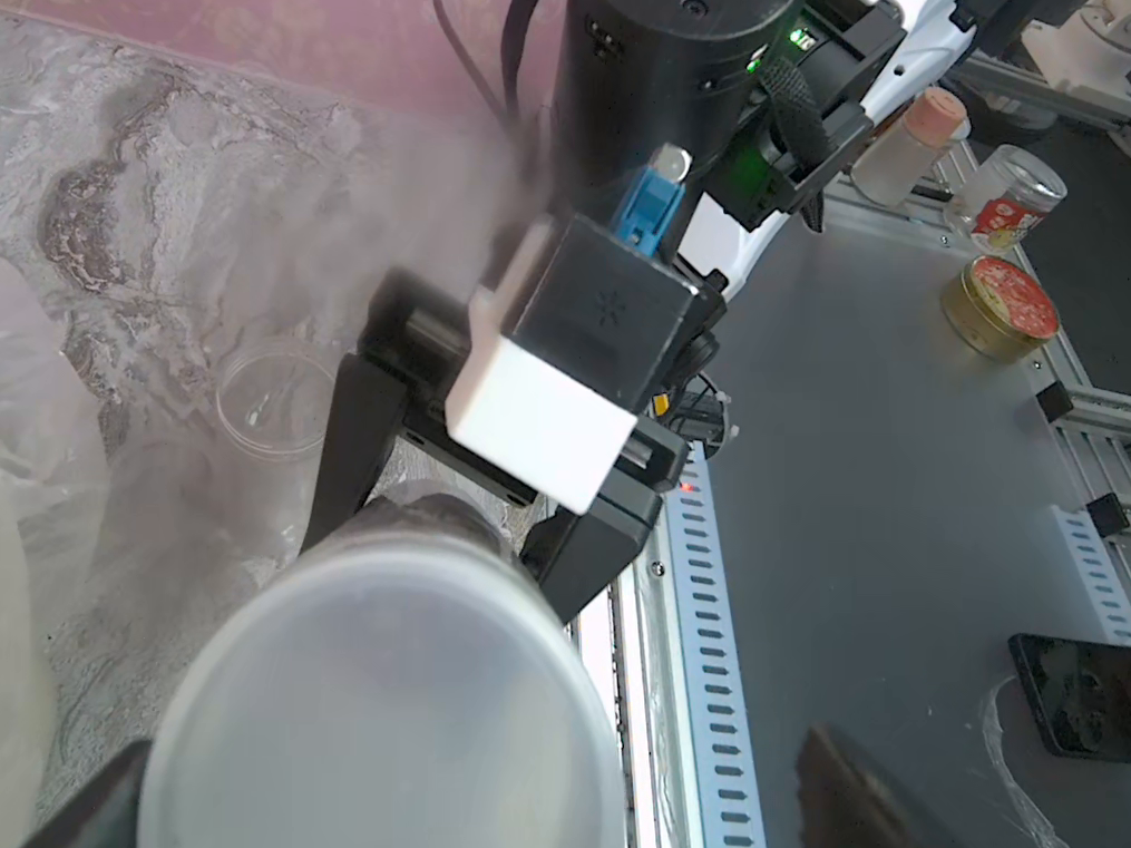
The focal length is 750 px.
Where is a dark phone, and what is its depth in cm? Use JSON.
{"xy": [1119, 709], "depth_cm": 55.0}
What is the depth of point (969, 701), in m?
0.525
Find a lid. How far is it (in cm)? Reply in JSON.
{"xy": [1015, 301], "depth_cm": 73.9}
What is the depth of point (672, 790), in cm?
43.8
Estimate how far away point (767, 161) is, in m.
0.266
